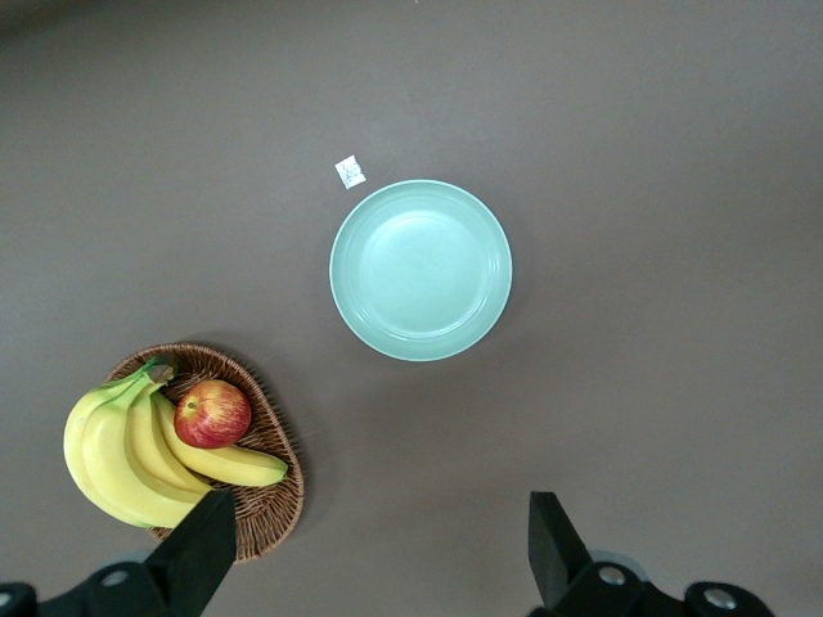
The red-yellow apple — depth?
approx. 523 mm
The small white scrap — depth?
approx. 543 mm
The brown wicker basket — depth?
approx. 602 mm
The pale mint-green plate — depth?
approx. 556 mm
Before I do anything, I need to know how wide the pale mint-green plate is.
approx. 197 mm
